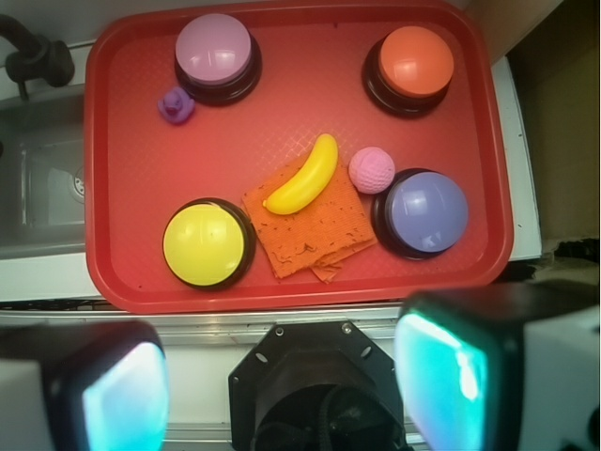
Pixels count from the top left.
is there a banana here
(yes/no) yes
Is a purple button in the frame? (yes/no) yes
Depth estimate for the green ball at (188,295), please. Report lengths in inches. not in this picture
Does the photo show a pink ball? (yes/no) yes
